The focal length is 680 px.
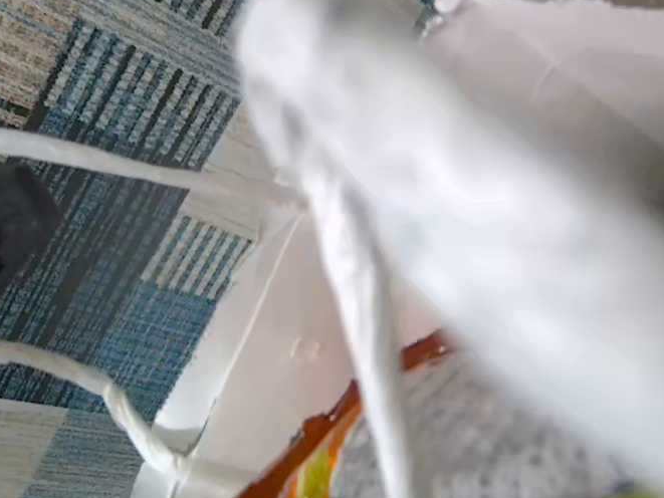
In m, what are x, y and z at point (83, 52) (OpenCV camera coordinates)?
(-0.182, -0.136, 0.486)

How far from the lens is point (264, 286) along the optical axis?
18.4 centimetres

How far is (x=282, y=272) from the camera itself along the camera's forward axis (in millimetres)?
184

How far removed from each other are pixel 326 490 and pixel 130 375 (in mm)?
602

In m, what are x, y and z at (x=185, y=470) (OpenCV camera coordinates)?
(-0.039, 0.054, 0.187)

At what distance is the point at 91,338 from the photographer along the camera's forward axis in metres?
0.625

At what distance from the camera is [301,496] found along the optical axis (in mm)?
106

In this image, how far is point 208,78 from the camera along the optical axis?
0.535m

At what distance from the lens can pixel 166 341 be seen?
2.169 ft

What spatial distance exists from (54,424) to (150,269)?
168mm

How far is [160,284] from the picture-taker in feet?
2.045

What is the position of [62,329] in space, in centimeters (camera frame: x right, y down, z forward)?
(-23.6, 6.3, 60.7)

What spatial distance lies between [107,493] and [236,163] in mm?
360

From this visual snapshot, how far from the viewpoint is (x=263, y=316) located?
186 millimetres

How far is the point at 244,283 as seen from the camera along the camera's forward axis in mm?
187
